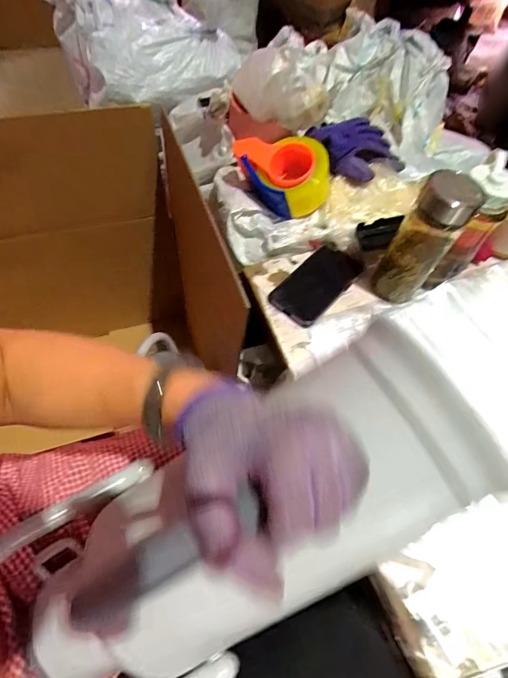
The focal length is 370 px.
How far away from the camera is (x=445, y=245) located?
505 mm

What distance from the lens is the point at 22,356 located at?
1.002 feet

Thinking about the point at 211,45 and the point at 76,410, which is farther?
the point at 211,45

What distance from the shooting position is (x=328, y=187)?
2.022 feet

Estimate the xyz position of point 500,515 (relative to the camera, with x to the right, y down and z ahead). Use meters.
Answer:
(0.283, 0.202, 0.429)

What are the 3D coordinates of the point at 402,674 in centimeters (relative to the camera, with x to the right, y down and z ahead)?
(14.4, 32.5, 36.3)

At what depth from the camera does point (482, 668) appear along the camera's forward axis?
0.37 meters

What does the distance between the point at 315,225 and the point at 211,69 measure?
1.679 ft

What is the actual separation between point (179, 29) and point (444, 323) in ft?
2.60

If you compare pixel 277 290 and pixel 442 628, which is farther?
pixel 277 290

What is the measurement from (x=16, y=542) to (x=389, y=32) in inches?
53.41

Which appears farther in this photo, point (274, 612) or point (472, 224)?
point (472, 224)

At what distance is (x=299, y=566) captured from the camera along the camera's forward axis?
0.27 metres

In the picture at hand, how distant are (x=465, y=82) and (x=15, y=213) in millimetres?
2612

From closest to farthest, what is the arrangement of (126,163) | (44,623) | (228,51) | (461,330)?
1. (44,623)
2. (461,330)
3. (228,51)
4. (126,163)

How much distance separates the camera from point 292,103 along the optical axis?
2.144 feet

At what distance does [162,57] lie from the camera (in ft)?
2.75

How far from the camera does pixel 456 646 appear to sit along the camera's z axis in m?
0.38

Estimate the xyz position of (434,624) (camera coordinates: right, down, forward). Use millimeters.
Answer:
(186, 293, 386)

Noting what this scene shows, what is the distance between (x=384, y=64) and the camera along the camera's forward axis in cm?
87.8

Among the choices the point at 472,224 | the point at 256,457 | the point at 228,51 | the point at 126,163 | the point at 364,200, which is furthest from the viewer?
the point at 126,163

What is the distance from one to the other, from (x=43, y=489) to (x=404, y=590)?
16.09 inches
